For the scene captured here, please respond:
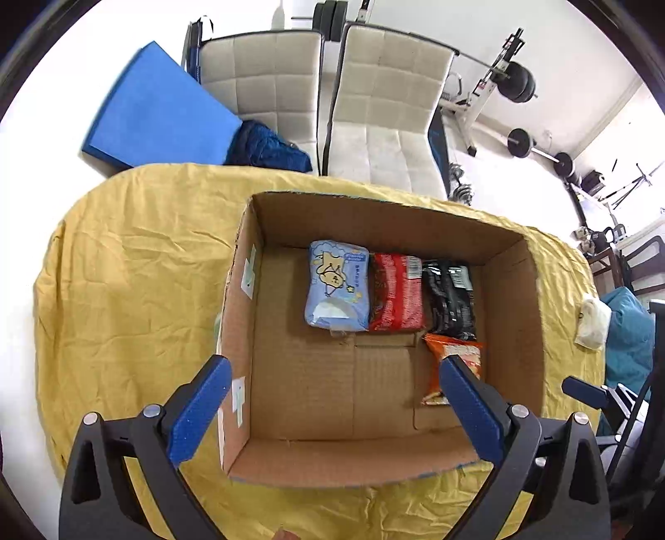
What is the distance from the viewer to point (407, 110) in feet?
2.493

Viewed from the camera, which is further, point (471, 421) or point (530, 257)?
point (530, 257)

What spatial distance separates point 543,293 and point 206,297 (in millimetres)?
535

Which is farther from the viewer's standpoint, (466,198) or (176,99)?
(466,198)

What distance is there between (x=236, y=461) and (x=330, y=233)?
0.809 feet

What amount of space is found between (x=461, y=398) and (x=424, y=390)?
22.0 centimetres

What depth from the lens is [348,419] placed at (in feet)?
0.843

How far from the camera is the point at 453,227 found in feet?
0.821

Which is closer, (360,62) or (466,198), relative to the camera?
(360,62)

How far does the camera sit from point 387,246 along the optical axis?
0.965ft

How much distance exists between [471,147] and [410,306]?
176.7cm

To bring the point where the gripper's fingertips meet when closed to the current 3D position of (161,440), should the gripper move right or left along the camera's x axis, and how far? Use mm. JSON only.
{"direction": "left", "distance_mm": 52}

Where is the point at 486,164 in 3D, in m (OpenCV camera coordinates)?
(1.115, -0.839, 1.459)

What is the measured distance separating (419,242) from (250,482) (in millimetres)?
292

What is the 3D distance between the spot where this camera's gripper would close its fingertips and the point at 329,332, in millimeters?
156

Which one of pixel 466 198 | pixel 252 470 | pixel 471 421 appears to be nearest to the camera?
pixel 471 421

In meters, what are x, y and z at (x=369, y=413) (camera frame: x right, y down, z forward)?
(0.043, 0.152, 0.263)

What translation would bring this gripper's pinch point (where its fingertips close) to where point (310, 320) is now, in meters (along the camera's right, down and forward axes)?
(-0.020, 0.004, 0.115)

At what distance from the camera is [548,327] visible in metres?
0.330

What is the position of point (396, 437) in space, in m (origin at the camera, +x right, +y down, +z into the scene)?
(0.077, 0.186, 0.256)

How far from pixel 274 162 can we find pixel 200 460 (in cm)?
69.9

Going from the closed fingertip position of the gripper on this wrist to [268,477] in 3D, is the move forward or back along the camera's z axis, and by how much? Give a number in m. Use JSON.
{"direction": "forward", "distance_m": 0.022}

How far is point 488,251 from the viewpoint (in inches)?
11.42

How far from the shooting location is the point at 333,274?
0.262m

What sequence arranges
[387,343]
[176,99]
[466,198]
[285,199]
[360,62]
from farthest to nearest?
1. [466,198]
2. [360,62]
3. [176,99]
4. [387,343]
5. [285,199]

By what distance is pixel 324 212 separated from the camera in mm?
239

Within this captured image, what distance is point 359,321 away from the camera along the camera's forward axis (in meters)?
0.257
